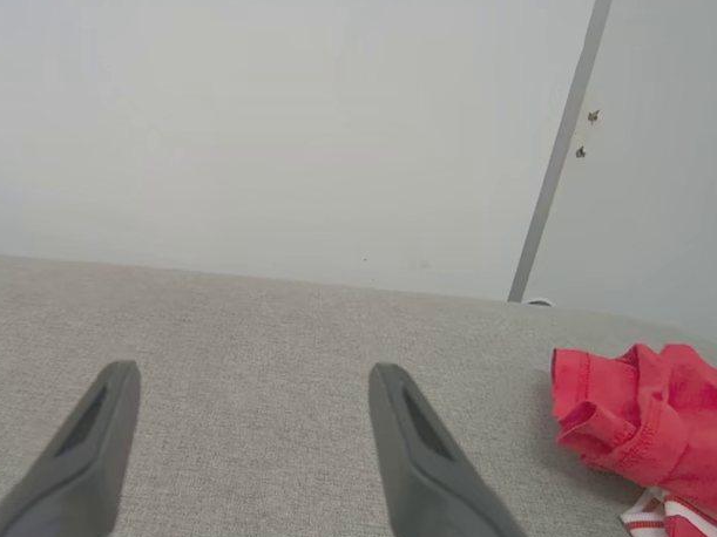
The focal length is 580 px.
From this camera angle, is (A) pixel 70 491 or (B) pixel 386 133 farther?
(B) pixel 386 133

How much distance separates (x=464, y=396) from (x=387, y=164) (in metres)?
0.346

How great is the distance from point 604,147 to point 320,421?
54.2 centimetres

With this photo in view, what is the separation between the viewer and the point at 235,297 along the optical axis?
404mm

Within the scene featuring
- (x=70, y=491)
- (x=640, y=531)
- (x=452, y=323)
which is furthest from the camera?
(x=452, y=323)

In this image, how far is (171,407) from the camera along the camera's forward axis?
0.933 ft

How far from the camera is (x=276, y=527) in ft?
0.772

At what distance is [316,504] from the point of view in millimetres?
249

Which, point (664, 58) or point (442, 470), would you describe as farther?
point (664, 58)

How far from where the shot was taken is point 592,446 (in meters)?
0.273

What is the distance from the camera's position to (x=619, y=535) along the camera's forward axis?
271 millimetres

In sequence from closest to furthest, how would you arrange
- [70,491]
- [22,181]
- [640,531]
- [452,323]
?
[70,491] → [640,531] → [452,323] → [22,181]

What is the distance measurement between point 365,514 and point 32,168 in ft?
1.726

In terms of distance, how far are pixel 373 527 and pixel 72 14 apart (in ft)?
1.760

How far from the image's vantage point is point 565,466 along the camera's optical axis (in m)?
0.303

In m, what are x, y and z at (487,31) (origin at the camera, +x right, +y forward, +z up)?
(0.122, 0.595, 0.229)

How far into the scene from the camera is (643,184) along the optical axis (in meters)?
0.728

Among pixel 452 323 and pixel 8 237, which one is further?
pixel 8 237

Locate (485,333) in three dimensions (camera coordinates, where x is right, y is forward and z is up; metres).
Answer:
(0.085, 0.421, -0.046)

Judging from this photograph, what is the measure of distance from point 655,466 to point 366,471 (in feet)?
0.391

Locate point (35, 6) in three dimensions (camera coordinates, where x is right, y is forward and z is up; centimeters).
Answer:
(-31.2, 51.7, 25.8)

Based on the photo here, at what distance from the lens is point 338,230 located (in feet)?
2.147

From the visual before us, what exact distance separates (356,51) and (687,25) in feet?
1.114
